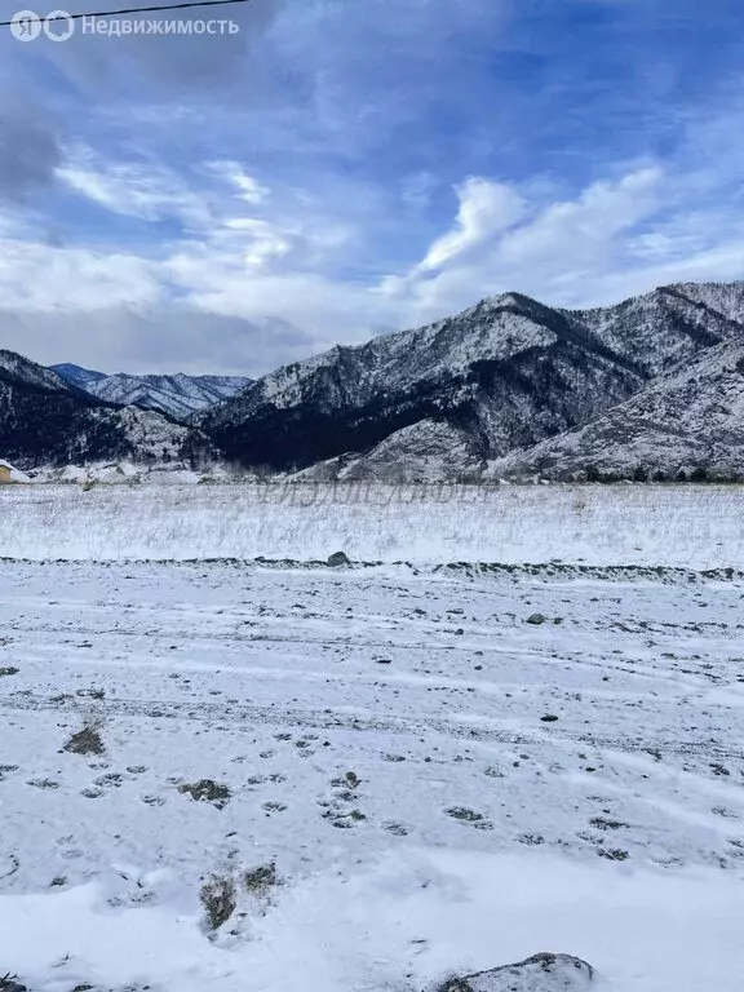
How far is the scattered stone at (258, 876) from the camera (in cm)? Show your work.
Opposite edges: (243, 884), (277, 874)
Actual size ≈ 26.8 cm
Apparent size = sqrt((277 - 243)^2 + (884 - 874)^2) = 35 px
Focal length ≈ 680 px
Depth = focal length * actual size / apparent size = 680 * 26.8 / 35 = 520.7 cm
